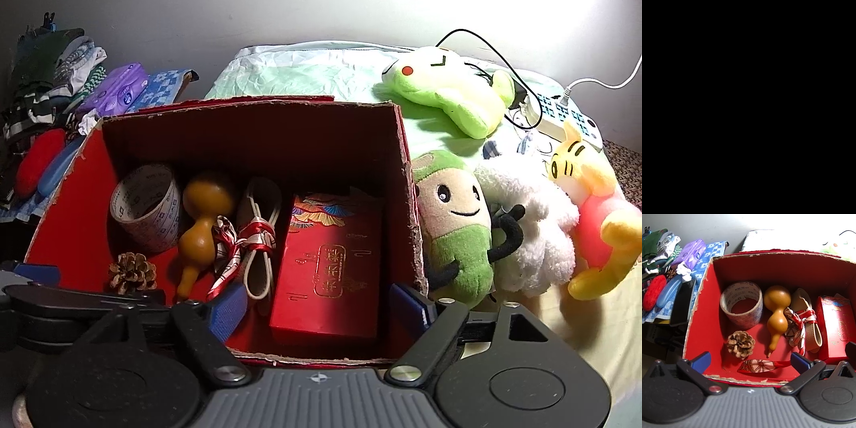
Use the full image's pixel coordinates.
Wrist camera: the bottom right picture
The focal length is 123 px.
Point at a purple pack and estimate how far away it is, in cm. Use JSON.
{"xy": [692, 253], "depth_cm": 38.6}
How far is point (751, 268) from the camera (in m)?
0.21
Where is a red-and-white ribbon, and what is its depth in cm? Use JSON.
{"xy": [801, 319], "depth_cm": 22.3}
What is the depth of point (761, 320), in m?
0.27
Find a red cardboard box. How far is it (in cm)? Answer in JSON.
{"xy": [702, 306], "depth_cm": 16.5}
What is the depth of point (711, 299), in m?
0.19
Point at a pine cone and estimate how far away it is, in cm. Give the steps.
Location: (741, 345)
Opposite edges: (727, 341), (753, 348)
Size in pixels = sqrt((753 - 727)^2 + (348 - 341)^2) = 27 px
True size: about 4.9 cm
Distance from the camera = focal length * true size / size in pixels = 123 * 4.9 / 27 = 22.3 cm
